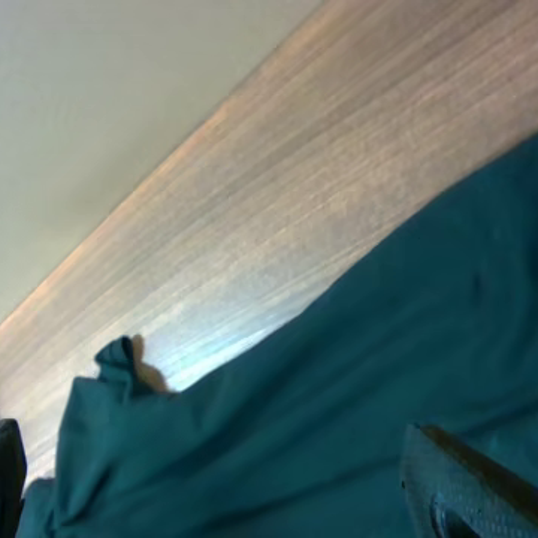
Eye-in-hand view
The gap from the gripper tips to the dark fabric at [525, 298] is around 8.9 inches.
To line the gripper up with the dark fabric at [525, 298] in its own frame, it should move 6.3 inches to the right and 2.0 inches down.
